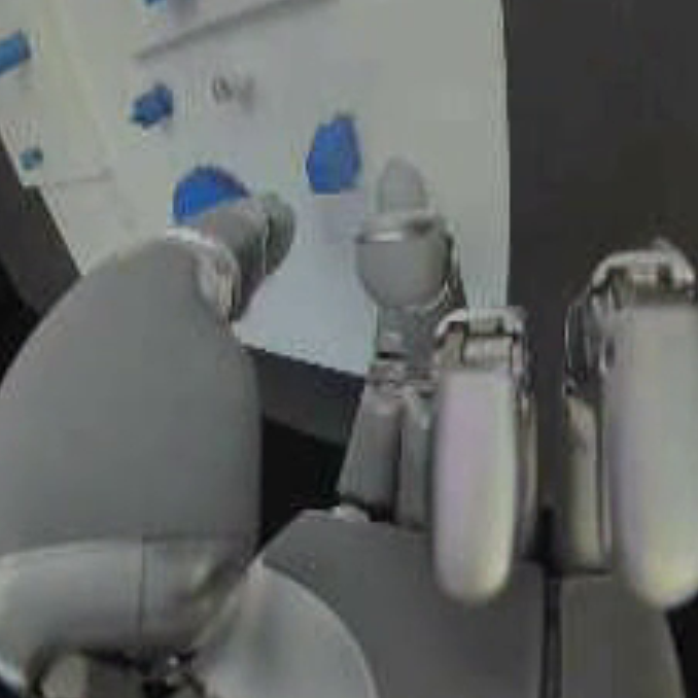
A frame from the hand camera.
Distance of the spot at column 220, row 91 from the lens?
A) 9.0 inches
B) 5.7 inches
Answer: B) 5.7 inches
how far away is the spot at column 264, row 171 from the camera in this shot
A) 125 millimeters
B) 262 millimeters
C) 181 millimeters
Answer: C) 181 millimeters
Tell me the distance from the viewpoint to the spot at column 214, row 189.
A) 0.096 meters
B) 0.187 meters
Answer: B) 0.187 meters
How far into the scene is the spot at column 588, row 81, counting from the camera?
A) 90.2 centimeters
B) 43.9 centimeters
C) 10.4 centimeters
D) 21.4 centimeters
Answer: C) 10.4 centimeters
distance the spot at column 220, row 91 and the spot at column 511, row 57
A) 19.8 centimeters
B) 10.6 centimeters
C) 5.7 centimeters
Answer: B) 10.6 centimeters
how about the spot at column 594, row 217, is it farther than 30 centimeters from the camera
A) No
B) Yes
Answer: A) No
